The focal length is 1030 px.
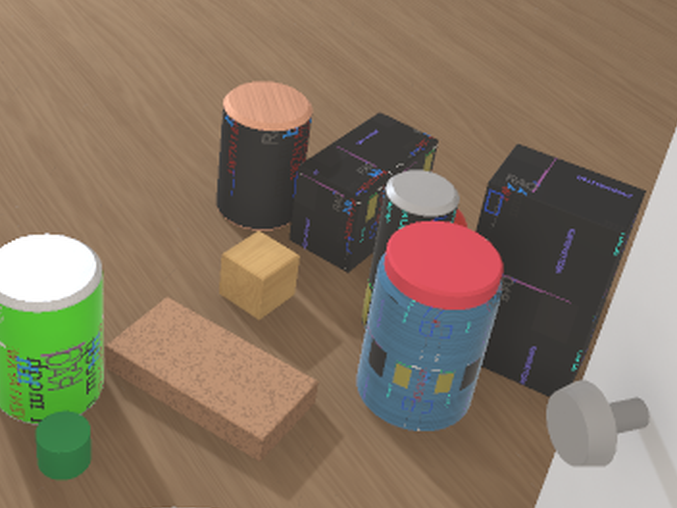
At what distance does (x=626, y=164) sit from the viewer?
1048 millimetres

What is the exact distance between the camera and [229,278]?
2.627ft

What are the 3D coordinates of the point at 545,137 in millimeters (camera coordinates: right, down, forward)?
(215, -121, 1070)

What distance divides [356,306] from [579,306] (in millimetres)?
187

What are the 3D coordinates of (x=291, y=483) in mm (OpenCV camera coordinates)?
(-31, 150, 687)

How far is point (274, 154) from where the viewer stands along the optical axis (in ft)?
2.740

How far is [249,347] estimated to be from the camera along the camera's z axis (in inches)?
29.37

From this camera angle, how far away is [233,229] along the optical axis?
88.5 centimetres

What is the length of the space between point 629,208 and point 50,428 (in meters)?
0.406

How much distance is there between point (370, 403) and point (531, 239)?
16.1cm

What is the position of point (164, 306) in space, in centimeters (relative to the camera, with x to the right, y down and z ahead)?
(-12.9, 3.9, 76.7)

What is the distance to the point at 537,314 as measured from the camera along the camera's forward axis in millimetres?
742

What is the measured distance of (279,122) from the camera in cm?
82.2

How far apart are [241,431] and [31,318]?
157 millimetres

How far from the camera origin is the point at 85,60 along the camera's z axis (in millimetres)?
1075

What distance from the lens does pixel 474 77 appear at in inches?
45.34
